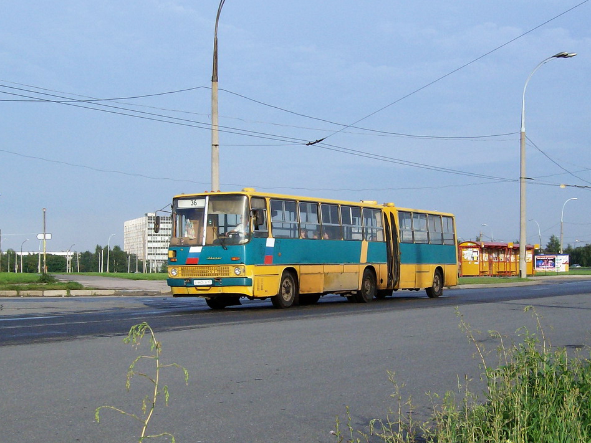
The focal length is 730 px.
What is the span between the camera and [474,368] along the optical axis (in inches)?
338

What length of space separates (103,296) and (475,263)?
38459mm

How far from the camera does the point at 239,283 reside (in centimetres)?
1790

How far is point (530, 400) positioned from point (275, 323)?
9175 mm

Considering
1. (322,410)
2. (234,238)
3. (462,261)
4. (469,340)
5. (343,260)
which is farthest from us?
(462,261)

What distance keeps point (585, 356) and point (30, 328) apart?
9.21 meters

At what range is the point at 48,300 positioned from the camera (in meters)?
22.0

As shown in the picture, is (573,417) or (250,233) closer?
(573,417)

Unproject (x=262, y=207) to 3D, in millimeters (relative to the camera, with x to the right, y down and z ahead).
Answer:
(-848, -355, 18932)

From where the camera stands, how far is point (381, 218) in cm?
2430

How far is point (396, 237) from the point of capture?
80.7 feet

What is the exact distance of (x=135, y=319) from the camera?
14.9 m

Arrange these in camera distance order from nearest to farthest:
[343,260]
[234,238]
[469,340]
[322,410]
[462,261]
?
[322,410], [469,340], [234,238], [343,260], [462,261]

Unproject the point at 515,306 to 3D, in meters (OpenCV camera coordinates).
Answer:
(5.70, 2.21, 18.83)

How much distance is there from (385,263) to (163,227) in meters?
7.67

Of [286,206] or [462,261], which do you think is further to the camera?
[462,261]

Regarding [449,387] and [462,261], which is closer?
[449,387]

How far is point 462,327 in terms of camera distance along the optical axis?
13.1 meters

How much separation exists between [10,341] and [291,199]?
10.5 metres

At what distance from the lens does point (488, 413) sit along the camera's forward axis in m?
5.12

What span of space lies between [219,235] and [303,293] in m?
3.58

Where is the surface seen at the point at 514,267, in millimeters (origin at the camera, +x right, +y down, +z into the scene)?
(18596, 3917, 61746)

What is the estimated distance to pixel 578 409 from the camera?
4866mm
